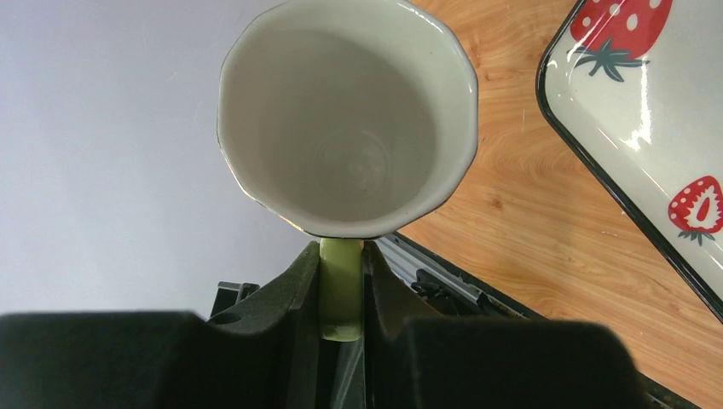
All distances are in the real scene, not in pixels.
The distance from the point at 598,63 to the point at 159,256 is 71 centimetres.
Measured point to point, the point at 331,167 and the point at 661,124 are 24 centimetres apart.
Comparing the point at 585,286 with the point at 331,167, the nearer to the camera is the point at 331,167.
The camera is separated from the point at 26,60 by 55 centimetres.
The point at 661,124 sits 25 centimetres from the camera.
The range from the camera to the point at 598,63 is 28 centimetres.
The estimated depth of the point at 488,228 from the camera is 45 centimetres.
